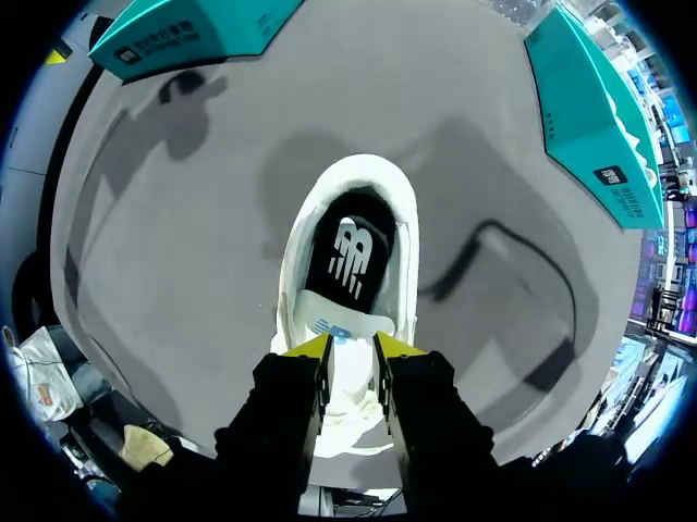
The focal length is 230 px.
The range from the camera to the spot at pixel [501, 404] is 239 millimeters.
Looking through the camera, the spot at pixel [377, 154] is about 214 millimeters away.
Going straight from the spot at pixel [538, 278] to the spot at pixel [377, 154] covers 256 millimeters.
